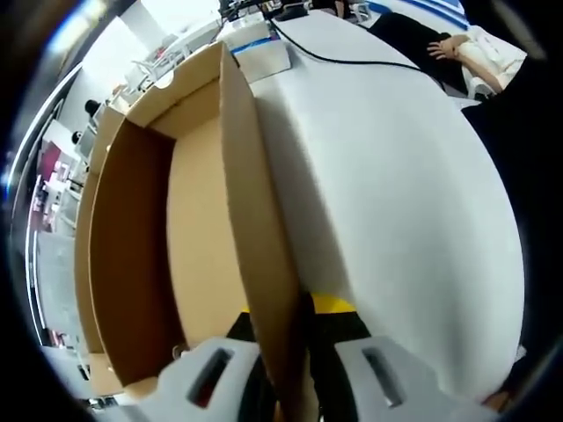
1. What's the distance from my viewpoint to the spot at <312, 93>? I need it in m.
About 0.18 m
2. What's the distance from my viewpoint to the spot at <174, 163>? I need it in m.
About 0.20 m
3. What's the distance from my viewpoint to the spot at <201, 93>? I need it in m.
About 0.16 m
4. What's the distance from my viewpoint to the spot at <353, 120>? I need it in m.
About 0.16 m
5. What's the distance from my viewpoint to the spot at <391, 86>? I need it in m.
About 0.16 m
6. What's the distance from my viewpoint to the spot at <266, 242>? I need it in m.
About 0.09 m
